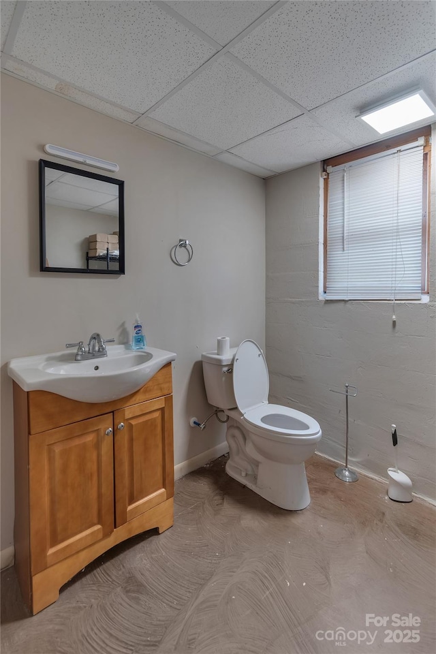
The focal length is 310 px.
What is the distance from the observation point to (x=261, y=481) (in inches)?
76.9

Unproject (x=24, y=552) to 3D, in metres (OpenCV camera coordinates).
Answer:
(-0.81, 0.94, 1.29)

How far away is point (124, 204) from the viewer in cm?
179

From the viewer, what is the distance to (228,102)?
1.59m

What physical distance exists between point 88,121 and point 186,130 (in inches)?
21.8

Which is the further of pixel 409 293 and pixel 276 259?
pixel 276 259

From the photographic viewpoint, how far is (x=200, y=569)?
145cm

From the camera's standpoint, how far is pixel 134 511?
1541 millimetres

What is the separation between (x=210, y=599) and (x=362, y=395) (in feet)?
5.00

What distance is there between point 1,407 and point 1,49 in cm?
149

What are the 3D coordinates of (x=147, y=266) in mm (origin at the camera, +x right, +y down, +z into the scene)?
(-439, -375, 1923)

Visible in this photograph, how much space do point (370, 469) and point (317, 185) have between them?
2101mm

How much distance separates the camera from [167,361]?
5.28 ft

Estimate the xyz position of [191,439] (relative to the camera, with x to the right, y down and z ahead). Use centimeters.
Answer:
(-19, 81, 224)

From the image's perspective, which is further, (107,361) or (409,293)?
(409,293)

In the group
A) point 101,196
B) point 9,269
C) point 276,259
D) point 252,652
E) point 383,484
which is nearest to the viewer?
point 252,652

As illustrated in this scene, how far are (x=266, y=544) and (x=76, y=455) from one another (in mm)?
1060

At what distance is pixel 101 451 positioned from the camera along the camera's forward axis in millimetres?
1415

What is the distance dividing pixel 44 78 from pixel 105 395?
1461 mm

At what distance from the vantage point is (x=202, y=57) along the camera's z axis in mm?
1282

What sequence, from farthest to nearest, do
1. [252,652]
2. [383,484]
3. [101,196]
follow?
[383,484], [101,196], [252,652]

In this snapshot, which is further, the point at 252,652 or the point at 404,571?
the point at 404,571

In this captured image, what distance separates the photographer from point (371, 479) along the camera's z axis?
213 cm
